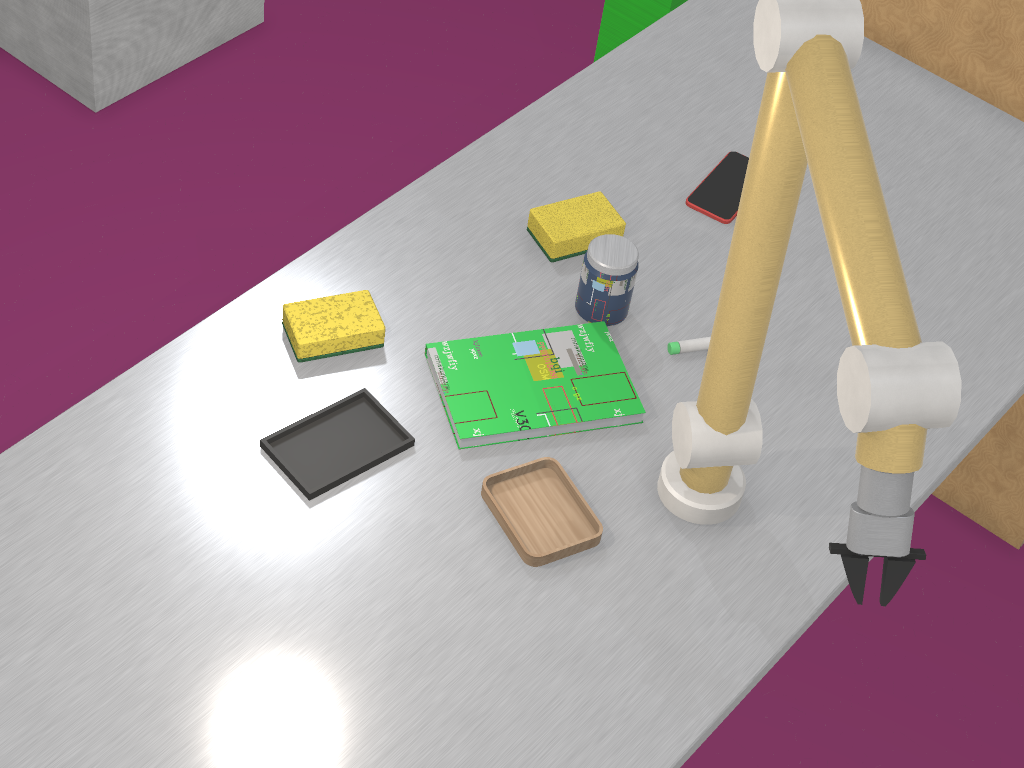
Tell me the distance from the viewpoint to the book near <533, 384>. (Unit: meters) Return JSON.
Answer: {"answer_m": 2.20}
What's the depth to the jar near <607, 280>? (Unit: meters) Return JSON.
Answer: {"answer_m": 2.25}
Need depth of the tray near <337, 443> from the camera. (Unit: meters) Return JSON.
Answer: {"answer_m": 2.12}
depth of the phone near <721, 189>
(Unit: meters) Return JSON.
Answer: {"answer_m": 2.52}
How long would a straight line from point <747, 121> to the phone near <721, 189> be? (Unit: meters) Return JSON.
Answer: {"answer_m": 0.18}
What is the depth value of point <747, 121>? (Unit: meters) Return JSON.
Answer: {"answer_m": 2.65}
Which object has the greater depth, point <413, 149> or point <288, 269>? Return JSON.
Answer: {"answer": "point <413, 149>"}
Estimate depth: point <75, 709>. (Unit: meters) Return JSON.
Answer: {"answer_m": 1.83}
